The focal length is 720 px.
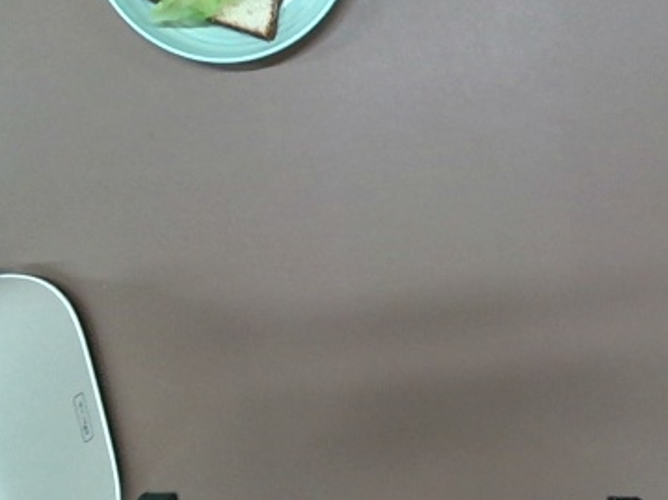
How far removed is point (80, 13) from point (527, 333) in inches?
16.72

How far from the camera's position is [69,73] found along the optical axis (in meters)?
0.591

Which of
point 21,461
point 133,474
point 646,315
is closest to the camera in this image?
point 21,461

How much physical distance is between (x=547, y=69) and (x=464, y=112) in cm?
7.0

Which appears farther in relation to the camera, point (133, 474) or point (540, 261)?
point (133, 474)

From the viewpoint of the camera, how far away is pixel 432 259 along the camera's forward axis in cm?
55.8

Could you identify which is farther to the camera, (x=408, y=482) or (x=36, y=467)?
(x=408, y=482)

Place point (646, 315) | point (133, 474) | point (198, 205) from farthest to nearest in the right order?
point (133, 474) → point (198, 205) → point (646, 315)

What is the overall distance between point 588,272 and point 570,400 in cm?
10.5

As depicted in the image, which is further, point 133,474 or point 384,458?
point 133,474

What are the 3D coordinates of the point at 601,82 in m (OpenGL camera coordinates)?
(0.200, 0.125, -0.514)

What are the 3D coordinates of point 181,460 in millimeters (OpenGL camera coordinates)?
(-124, -175, -626)

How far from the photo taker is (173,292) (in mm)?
604

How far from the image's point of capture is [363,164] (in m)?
0.557

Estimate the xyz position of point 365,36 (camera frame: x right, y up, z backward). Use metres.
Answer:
(0.025, 0.161, -0.543)

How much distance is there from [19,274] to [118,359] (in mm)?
105

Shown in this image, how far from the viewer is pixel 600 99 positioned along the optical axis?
0.516 metres

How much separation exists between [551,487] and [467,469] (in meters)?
0.070

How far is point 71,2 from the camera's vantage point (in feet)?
1.911

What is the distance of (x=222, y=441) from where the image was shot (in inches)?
24.27

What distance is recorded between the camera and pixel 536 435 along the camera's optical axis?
0.565m

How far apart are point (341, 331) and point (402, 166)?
0.141 metres

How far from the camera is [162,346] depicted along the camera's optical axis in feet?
2.011
